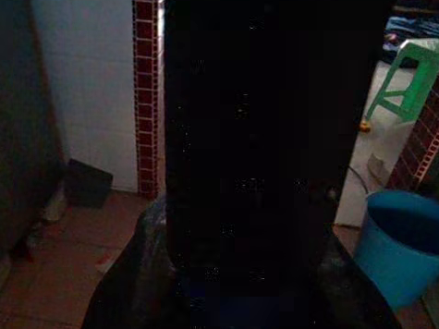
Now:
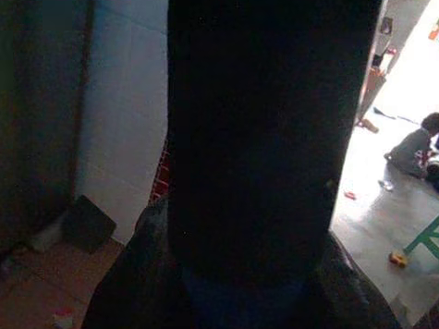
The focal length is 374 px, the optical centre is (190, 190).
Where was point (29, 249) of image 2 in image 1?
[43, 222]
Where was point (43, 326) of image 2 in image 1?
[89, 276]
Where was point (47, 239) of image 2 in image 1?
[57, 208]
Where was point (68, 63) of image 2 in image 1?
[18, 29]
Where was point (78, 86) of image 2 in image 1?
[33, 51]
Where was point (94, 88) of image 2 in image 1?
[47, 50]
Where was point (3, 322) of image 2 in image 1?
[53, 286]
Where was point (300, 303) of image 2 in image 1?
on the gripper
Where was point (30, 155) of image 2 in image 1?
[16, 131]
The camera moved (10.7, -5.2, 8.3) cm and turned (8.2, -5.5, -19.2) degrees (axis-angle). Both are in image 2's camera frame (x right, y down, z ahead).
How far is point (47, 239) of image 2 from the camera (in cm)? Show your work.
Same point in image 1: (57, 208)
Lens distortion: small
Without the rotation = (57, 208) rotated by (-8.2, 5.5, 19.2) degrees = (87, 222)
Shift in x = 87 - 47 = 40 px
Pixels from centre = 87 - 190 = -103 px
Depth = (focal length * move right - pixels from centre * move ahead) / shift = (374 * 10.7 - (-103) * 8.3) / 40 = (4001.8 - (-854.9)) / 40 = 4856.7 / 40 = 121.4 cm
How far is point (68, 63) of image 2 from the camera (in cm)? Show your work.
Same point in image 1: (18, 29)
Lens distortion: small
Without the rotation = (18, 29) rotated by (-8.2, 5.5, 19.2) degrees = (115, 55)
Shift in x = 115 - 68 = 47 px
Pixels from centre = 115 - 190 = -75 px
Depth = (focal length * move right - pixels from centre * move ahead) / shift = (374 * 10.7 - (-75) * 8.3) / 47 = (4001.8 - (-622.5)) / 47 = 4624.3 / 47 = 98.4 cm
